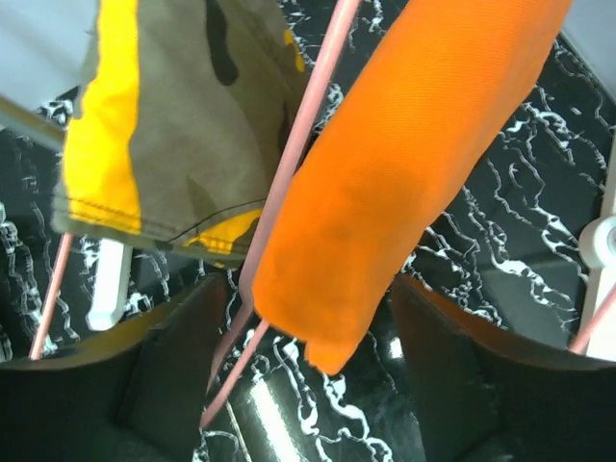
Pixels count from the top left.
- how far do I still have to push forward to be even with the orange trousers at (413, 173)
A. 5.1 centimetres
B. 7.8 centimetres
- A. 5.1 centimetres
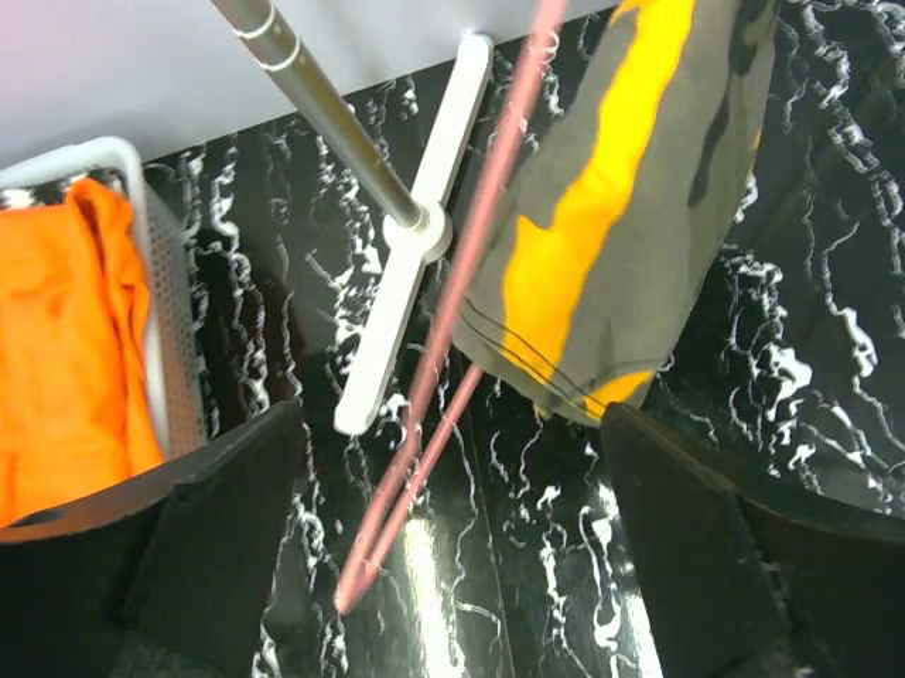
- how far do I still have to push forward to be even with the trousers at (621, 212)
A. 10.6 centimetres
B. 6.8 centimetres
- A. 10.6 centimetres
